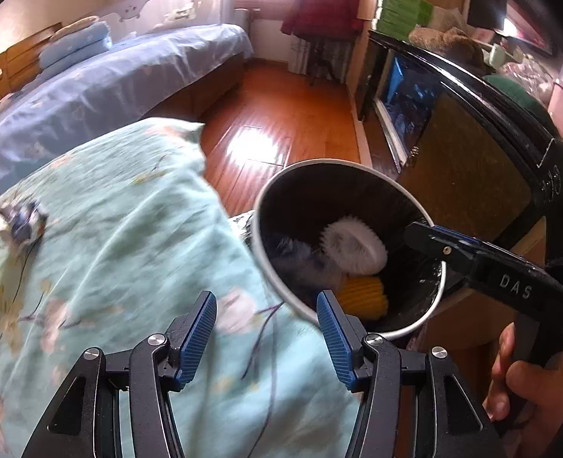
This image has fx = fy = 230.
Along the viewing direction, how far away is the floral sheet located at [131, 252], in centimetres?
13.6 centimetres
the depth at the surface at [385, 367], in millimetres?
62 millimetres
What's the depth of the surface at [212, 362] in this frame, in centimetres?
10.5 centimetres
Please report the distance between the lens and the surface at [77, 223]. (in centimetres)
14.6 centimetres
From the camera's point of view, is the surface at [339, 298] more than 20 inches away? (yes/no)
No
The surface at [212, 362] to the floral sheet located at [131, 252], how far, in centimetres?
9.1 centimetres
